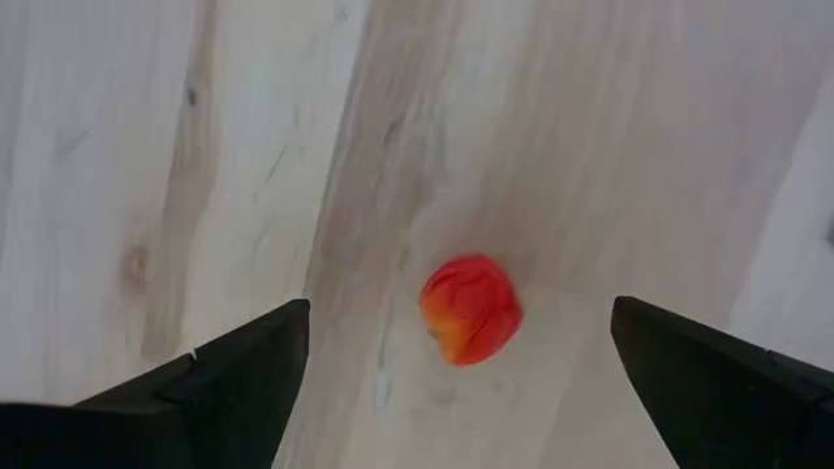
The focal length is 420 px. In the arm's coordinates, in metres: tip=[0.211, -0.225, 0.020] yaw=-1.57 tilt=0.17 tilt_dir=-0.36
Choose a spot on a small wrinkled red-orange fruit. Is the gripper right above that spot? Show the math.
Small wrinkled red-orange fruit: at (471, 306)
Spot straight below the gripper: (457, 309)
Error right in the image ≈ 0.004 m
Error up in the image ≈ 0.001 m
Image right, in the arm's axes = (cos(yaw), sin(yaw)) = (cos(-1.57), sin(-1.57)) = (0.001, -1.000)
Image up, in the arm's axes = (-sin(yaw), cos(yaw)) = (1.000, 0.001)
Move = error right · image right + error up · image up = 0.004 · (0.001, -1.000) + 0.001 · (1.000, 0.001) = (0.001, -0.004) m
Target = tip + move = (0.211, -0.225) + (0.001, -0.004) = (0.212, -0.229) m
Length of the move = √(0.001² + (-0.004)²) = 0.004 m
Lined up (within 0.02 m)? 0.004 < 0.02, so yes
